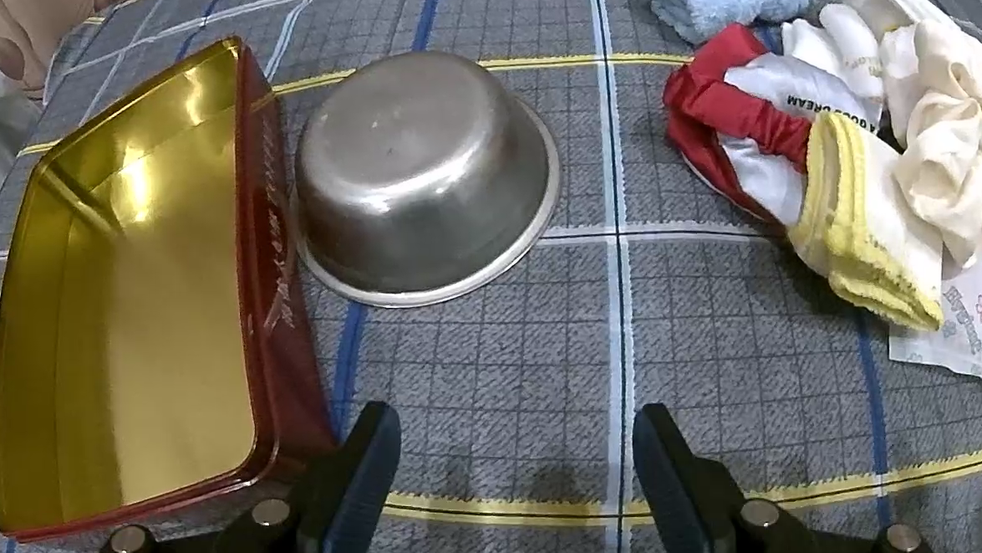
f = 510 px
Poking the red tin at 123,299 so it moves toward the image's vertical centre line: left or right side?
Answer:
left
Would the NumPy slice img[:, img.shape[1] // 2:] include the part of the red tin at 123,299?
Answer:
no
